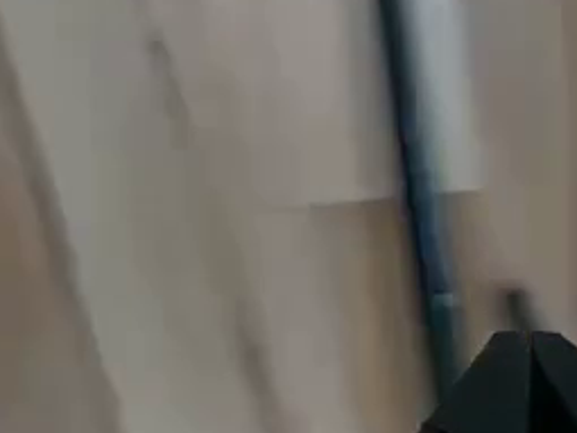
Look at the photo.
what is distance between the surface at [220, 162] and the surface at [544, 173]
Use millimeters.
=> about 62 millimeters
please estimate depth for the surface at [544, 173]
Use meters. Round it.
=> about 0.13 meters
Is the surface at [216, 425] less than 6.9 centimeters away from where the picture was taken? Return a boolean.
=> false
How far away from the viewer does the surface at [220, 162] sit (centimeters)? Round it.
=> about 15 centimeters
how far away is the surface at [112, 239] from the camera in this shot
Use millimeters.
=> about 162 millimeters
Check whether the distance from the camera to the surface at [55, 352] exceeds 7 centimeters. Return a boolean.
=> true
